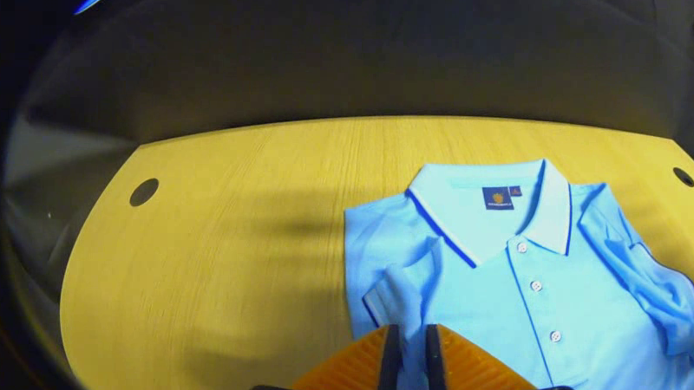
The spot at (299, 117) appears at a camera distance of 35.8 centimetres.
From the lens, the spot at (425, 179) is about 25.8 centimetres away.
The spot at (521, 139) sits 29.5 centimetres from the camera.
Along the camera's viewing axis, the spot at (493, 133) is 31.0 centimetres out.
Relative to the camera, the spot at (355, 268) sits at a depth of 20.4 centimetres.
From the lens, the spot at (401, 233) is about 22.4 centimetres away.
